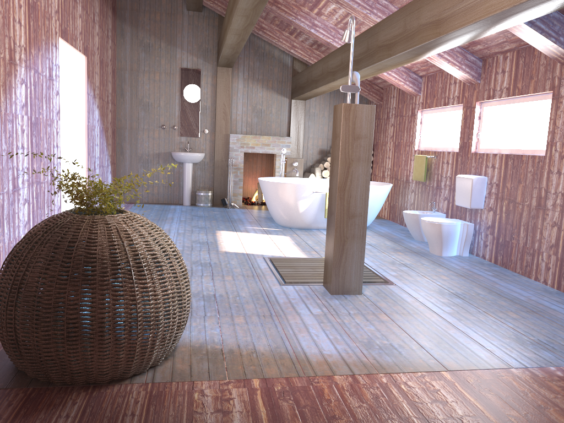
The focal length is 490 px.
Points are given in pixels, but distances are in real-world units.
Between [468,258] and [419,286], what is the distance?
155 centimetres

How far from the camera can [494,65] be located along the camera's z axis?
17.4 ft

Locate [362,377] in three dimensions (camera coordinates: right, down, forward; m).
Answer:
(0.41, 0.84, 2.48)

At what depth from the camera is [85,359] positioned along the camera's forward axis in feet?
7.15

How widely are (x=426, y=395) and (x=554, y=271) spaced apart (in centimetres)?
268

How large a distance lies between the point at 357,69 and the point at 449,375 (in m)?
3.71

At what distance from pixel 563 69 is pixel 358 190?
7.35ft

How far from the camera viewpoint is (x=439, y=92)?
6523 mm

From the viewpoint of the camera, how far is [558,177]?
14.1 feet

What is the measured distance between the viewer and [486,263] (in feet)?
17.1

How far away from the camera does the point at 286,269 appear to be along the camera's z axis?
451cm

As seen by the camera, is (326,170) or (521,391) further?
(326,170)

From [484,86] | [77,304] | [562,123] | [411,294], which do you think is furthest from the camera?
[484,86]

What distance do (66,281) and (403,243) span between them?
4.67 meters

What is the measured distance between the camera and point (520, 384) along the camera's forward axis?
97.7 inches

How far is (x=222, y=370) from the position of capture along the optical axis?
97.6 inches

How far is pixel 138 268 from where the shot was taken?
7.51ft

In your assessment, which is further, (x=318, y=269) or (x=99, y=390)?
(x=318, y=269)

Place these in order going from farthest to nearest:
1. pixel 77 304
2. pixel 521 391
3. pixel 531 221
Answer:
pixel 531 221, pixel 521 391, pixel 77 304

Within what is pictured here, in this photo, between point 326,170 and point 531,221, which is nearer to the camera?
point 531,221

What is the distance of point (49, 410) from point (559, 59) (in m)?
4.54

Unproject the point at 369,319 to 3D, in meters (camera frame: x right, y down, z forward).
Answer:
(0.60, 0.73, 3.33)

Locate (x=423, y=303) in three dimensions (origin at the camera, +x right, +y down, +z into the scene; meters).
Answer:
(1.09, 0.70, 3.74)
